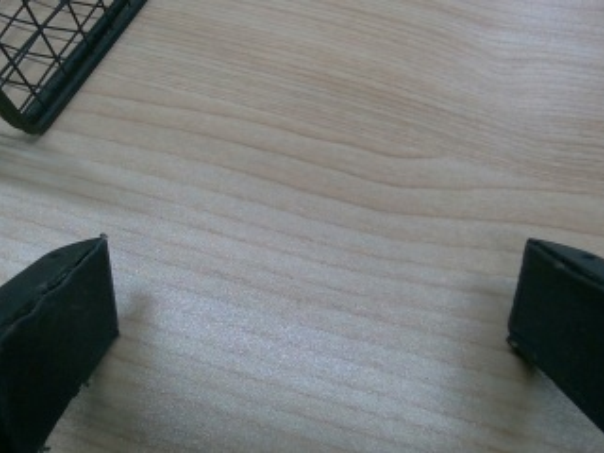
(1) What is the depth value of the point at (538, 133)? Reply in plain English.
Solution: Close to 12.4 cm.
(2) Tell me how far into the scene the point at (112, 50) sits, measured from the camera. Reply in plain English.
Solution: Estimated at 13.3 cm.
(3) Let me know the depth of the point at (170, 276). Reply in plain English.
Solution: Roughly 9.8 cm from the viewpoint.
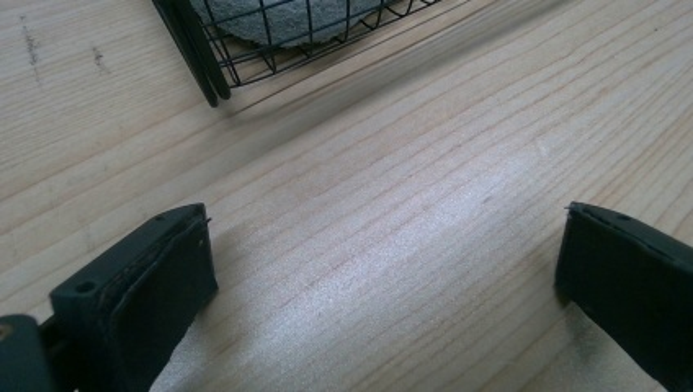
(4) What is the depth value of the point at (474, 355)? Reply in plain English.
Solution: Close to 8.8 cm.
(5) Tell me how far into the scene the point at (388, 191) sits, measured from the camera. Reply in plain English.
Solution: Estimated at 10.8 cm.
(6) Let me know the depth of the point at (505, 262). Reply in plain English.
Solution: Roughly 9.8 cm from the viewpoint.
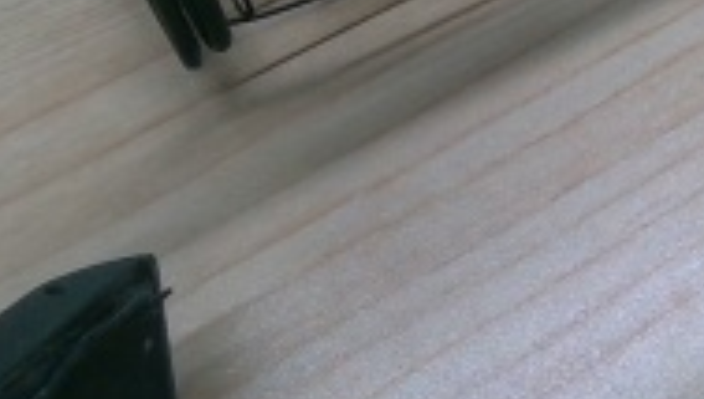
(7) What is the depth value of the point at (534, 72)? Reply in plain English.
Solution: Close to 11.9 cm.
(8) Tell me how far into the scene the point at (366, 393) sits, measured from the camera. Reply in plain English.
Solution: Estimated at 9.9 cm.
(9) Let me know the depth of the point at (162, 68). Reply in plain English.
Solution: Roughly 12.9 cm from the viewpoint.
